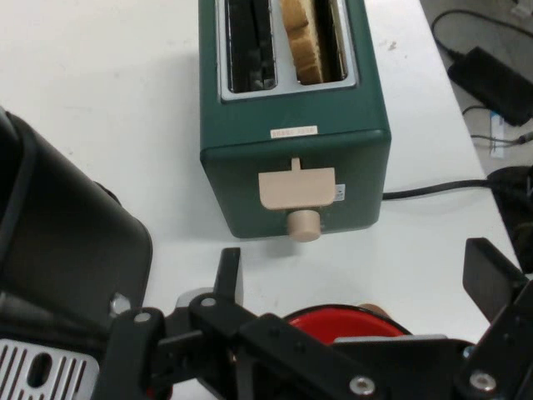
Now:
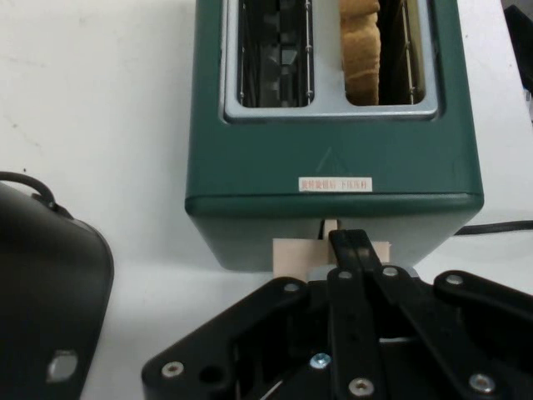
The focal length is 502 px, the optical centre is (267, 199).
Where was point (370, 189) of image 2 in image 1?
[316, 132]
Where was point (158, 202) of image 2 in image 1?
[182, 196]
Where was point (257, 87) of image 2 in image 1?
hidden
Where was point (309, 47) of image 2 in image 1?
[274, 56]
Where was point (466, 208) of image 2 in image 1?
[379, 141]
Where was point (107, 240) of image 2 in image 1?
[147, 227]
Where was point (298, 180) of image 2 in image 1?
[270, 131]
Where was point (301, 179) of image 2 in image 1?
[271, 131]
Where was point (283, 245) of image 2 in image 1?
[265, 178]
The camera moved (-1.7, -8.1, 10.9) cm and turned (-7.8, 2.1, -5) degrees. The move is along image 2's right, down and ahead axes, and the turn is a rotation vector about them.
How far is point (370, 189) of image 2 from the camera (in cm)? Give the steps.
In image 1: (316, 132)
Lens distortion: small
With the camera's turn undone = (316, 132) rotated by (7.8, -2.1, 5) degrees = (307, 65)
Shift in y = 65 - 189 = -124 px
Pixels from centre = 65 - 199 = -134 px
Depth = (focal length * move down - pixels from centre * move ahead) / shift = (502 * (-8.1) - (-134) * 10.9) / (-124) = (-4066.2 - (-1460.6)) / (-124) = -2605.6 / (-124) = 21.0 cm
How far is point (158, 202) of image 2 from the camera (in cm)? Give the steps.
In image 1: (182, 196)
Lens distortion: small
With the camera's turn undone = (182, 196) rotated by (7.8, -2.1, 5) degrees = (165, 119)
Shift in y = 119 - 202 = -83 px
Pixels from centre = 119 - 199 = -80 px
Depth = (focal length * move down - pixels from centre * move ahead) / shift = (502 * (-8.1) - (-80) * 10.9) / (-83) = (-4066.2 - (-872)) / (-83) = -3194.2 / (-83) = 38.5 cm
